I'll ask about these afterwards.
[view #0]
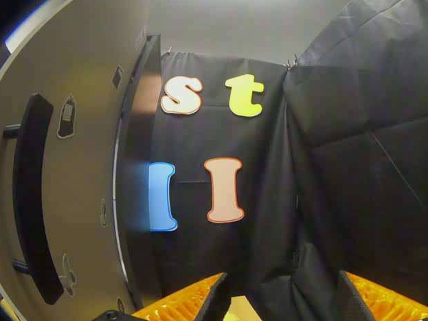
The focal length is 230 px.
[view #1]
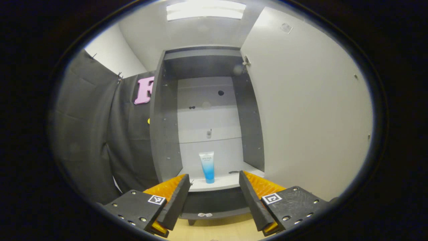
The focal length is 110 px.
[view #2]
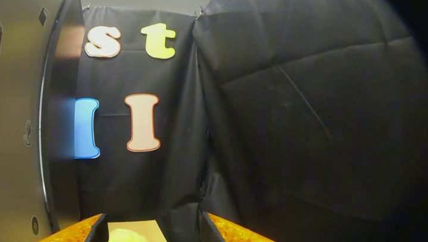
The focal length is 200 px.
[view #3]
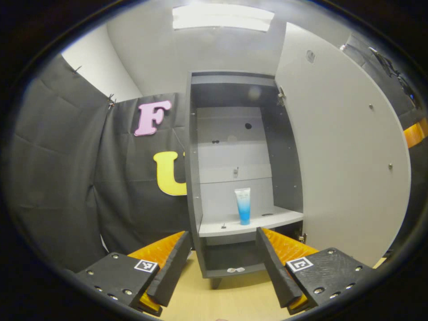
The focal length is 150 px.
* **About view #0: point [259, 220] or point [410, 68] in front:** point [410, 68]
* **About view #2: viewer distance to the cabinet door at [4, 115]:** 13.2 centimetres
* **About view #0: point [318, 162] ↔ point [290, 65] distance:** 80.2 centimetres
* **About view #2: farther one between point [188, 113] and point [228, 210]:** point [188, 113]
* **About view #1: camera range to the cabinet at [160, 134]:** 33.4 centimetres
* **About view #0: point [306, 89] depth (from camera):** 82.4 centimetres
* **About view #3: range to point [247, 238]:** 59.3 centimetres
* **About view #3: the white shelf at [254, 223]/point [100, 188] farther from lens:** point [100, 188]
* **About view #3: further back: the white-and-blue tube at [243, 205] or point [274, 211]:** point [274, 211]
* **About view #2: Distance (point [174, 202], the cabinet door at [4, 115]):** 95.4 centimetres
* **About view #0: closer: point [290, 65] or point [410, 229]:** point [410, 229]
